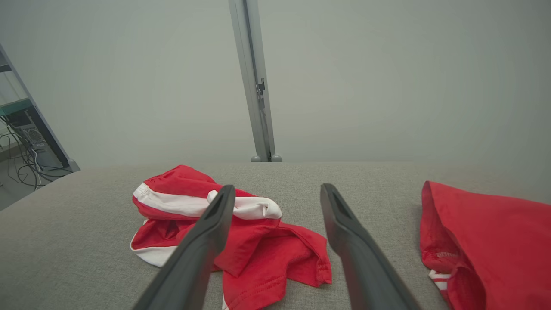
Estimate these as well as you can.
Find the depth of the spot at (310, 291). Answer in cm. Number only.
21.1
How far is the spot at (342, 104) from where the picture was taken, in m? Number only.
0.638
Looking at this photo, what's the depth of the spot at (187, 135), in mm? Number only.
810
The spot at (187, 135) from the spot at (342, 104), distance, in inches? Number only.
22.4
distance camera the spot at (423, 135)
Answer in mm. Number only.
628
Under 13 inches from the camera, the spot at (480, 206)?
Yep
